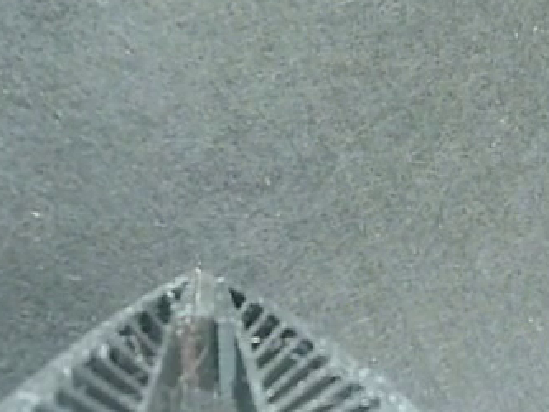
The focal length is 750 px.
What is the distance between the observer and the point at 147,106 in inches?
6.08

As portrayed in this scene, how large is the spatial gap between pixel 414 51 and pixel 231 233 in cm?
6.3

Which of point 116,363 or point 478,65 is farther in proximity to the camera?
point 478,65

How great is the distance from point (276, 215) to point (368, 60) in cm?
4.3

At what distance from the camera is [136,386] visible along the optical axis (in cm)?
10.3

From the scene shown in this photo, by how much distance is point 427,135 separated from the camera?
0.571 feet

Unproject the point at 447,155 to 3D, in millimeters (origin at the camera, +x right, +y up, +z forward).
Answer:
(40, 12, 175)

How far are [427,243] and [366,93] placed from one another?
0.04m

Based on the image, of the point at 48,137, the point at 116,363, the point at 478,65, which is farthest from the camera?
the point at 478,65

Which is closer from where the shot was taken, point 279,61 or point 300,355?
point 300,355

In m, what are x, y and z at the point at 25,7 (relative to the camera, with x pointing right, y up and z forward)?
(-0.051, 0.041, 0.150)

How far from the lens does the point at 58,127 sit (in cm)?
14.8

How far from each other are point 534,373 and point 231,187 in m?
0.08

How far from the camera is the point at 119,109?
0.501 ft

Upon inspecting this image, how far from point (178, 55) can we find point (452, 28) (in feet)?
0.22

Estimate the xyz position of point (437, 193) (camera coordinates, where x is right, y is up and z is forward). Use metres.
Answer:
(0.037, 0.003, 0.173)

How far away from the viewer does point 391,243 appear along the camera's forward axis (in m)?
0.17

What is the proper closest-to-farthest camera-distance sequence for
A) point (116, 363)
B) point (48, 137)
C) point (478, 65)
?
point (116, 363) → point (48, 137) → point (478, 65)

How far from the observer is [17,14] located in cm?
14.9

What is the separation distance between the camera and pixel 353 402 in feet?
0.33

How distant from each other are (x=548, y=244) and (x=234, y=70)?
85 mm

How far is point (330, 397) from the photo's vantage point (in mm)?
101
